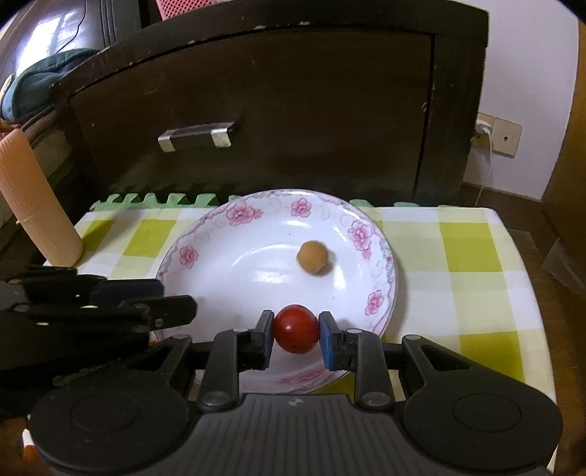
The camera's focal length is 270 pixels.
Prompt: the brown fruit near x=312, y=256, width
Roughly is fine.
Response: roughly 2 cm

